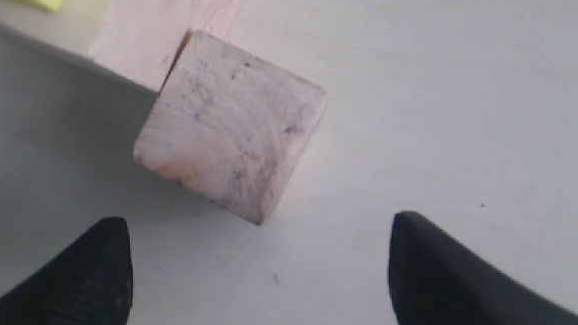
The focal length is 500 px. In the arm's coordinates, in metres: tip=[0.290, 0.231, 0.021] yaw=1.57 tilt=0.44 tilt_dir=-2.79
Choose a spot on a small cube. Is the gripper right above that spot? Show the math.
Small cube: at (230, 127)
Spot straight below the gripper: (276, 223)
Error right in the picture ≈ -0.009 m
Error up in the picture ≈ 0.030 m
Picture right, in the arm's axes = (cos(yaw), sin(yaw)) = (cos(1.57), sin(1.57)) = (0.001, 1.000)
Picture up, in the arm's axes = (-sin(yaw), cos(yaw)) = (-1.000, 0.001)
Move = error right × picture right + error up × picture up = -0.009 × (0.001, 1.000) + 0.030 × (-1.000, 0.001) = (-0.030, -0.009) m
Goal = tip + move = (0.290, 0.231) + (-0.030, -0.009) = (0.260, 0.222) m
Length of the move = √((-0.030)² + (-0.009)²) = 0.031 m
Lined up (within 0.02 m)? 0.031 ≥ 0.02, so no
